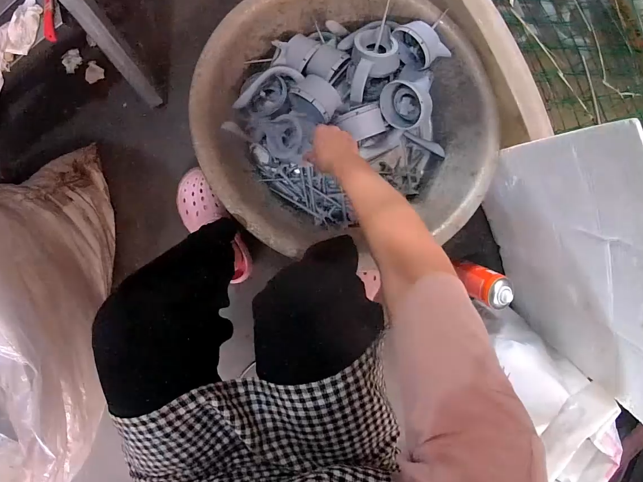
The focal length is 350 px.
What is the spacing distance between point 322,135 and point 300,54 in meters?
0.217

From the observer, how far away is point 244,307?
0.619 metres

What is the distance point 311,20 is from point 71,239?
665mm

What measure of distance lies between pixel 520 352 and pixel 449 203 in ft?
1.019

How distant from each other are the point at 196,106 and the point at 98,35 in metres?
0.233

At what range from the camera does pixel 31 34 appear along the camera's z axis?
0.335 meters

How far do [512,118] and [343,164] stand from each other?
33.9 cm

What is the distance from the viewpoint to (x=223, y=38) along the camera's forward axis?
1.749ft

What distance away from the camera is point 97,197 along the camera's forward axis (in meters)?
0.673

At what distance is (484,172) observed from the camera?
1.938 feet

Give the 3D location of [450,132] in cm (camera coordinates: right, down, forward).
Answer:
(28.2, -22.7, 67.8)

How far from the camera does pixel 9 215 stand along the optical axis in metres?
0.408

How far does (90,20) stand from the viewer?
1.314ft

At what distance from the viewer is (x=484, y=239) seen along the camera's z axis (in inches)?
30.60

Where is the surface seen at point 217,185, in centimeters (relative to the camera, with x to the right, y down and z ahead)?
(-17.2, -9.4, 55.8)

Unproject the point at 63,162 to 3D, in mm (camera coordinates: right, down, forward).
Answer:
(-615, -203, 657)

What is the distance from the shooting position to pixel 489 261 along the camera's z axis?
31.23 inches

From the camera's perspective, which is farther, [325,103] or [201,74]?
[325,103]

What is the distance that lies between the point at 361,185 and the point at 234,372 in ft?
1.291
